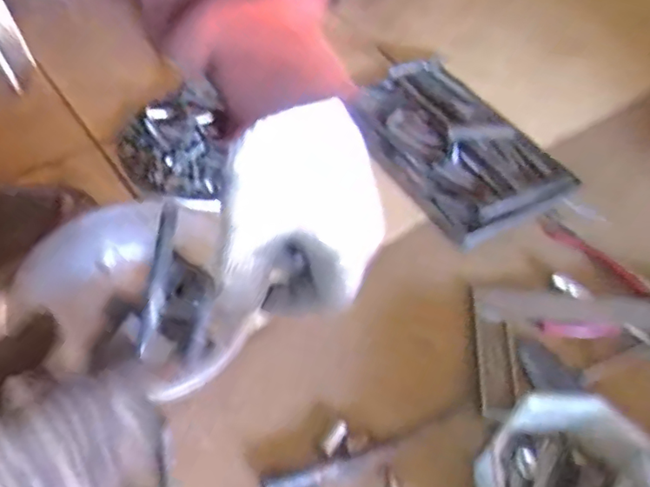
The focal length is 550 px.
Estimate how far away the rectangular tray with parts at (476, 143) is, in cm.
60.8
